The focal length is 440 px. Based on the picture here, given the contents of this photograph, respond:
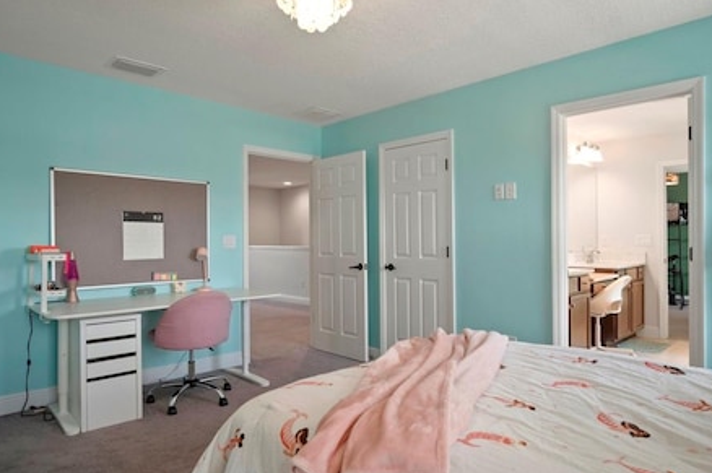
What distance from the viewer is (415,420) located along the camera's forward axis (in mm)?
1167

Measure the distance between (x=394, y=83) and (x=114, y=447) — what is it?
3208mm

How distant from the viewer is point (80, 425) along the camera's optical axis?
2.83 m

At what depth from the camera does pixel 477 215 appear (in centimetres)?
356

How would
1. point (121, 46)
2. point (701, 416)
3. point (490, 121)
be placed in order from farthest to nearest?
1. point (490, 121)
2. point (121, 46)
3. point (701, 416)

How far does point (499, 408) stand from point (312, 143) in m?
4.04

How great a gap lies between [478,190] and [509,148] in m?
0.41

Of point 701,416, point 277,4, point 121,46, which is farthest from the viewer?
point 121,46

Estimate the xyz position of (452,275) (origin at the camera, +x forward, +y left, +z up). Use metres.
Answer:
(3.69, -0.83, -0.33)

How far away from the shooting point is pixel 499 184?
3.42 metres

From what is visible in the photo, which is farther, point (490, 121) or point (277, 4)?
point (490, 121)

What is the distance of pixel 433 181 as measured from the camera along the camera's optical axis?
3.86 metres

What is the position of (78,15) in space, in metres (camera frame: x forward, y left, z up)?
(2.56, 1.57, 1.26)

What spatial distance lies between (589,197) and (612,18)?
356cm

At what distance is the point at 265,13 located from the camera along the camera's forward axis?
2508mm

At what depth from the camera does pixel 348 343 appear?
442cm

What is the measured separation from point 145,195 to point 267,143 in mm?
1317

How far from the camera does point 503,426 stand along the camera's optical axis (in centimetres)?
120

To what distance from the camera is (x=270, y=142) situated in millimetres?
4531

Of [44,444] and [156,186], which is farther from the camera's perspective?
[156,186]

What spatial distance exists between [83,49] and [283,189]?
6.90 metres

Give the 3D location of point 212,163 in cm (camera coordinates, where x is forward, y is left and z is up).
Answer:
(410, 132, 68)

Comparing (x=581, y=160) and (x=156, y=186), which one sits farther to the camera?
(x=581, y=160)
